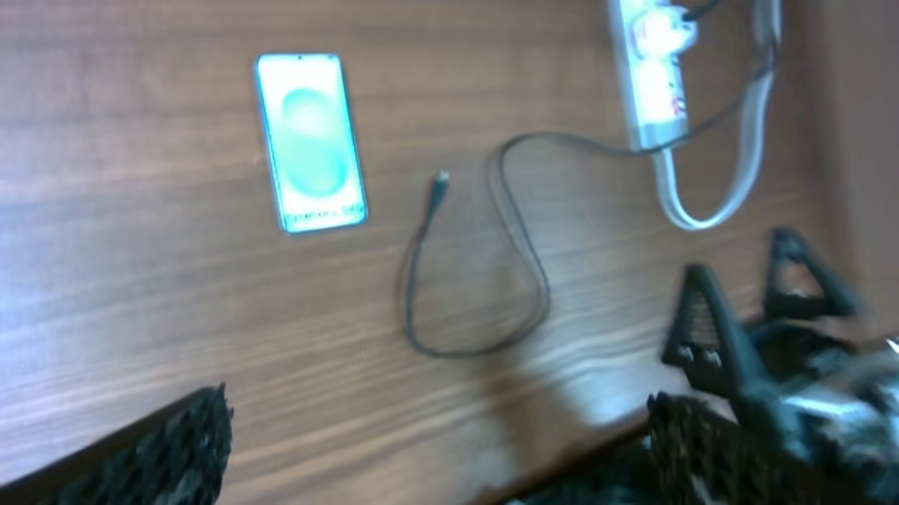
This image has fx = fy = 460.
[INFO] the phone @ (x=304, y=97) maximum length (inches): 5.9
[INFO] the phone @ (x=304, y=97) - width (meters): 0.071
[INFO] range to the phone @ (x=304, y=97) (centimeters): 38.7
